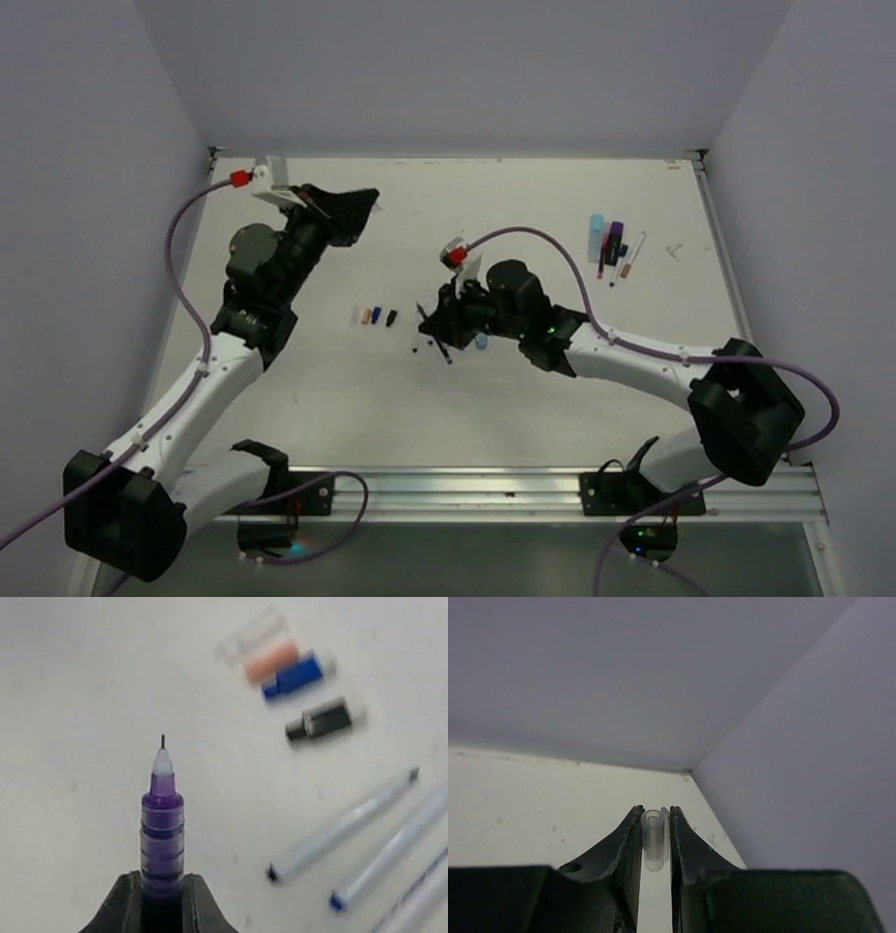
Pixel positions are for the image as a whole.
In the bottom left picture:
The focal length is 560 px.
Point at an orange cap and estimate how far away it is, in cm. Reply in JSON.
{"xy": [274, 659], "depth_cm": 31.2}
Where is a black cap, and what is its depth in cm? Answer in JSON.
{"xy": [323, 719], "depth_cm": 28.5}
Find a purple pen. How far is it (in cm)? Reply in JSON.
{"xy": [162, 837], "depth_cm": 11.7}
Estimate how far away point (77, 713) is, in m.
0.356
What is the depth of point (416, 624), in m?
0.289
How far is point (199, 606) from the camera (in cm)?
34.5
